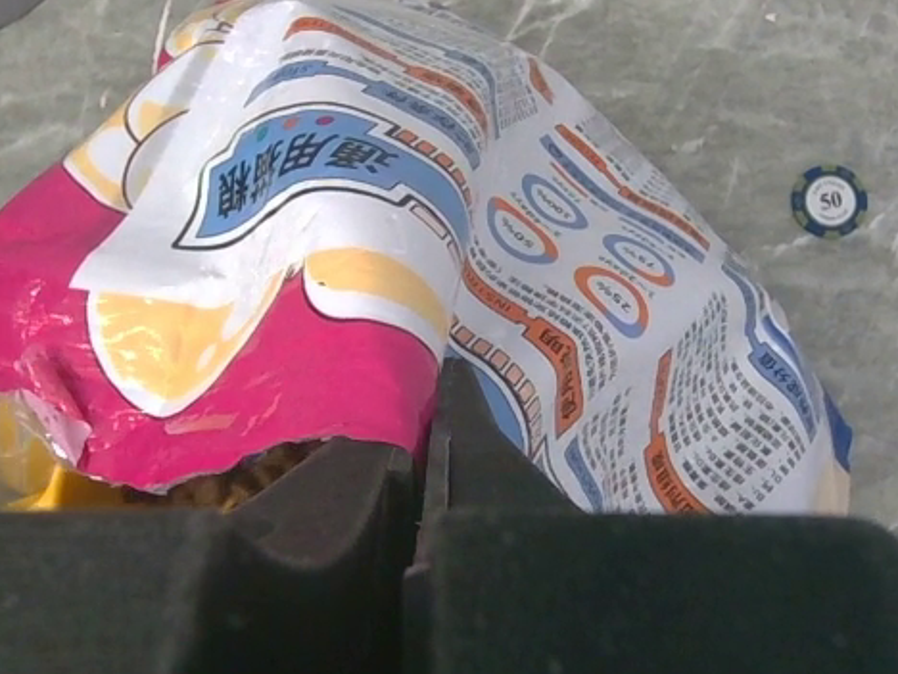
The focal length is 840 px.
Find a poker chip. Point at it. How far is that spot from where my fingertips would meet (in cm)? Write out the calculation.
Where the fingertips would meet: at (435, 373), depth ≈ 14.9 cm
Poker chip: at (827, 194), depth ≈ 44.6 cm
Ahead = object depth - fingertip depth = 44.6 - 14.9 = 29.7 cm
Right of the fingertips ≈ 19.9 cm
Down from the fingertips ≈ -5.8 cm
Straight-line distance = √(ahead² + right² + down²) = √(29.7² + 19.9² + (-5.8)²) = 36.2 cm
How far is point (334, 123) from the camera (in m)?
0.166
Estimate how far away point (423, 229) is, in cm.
15.0
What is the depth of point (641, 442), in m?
0.228
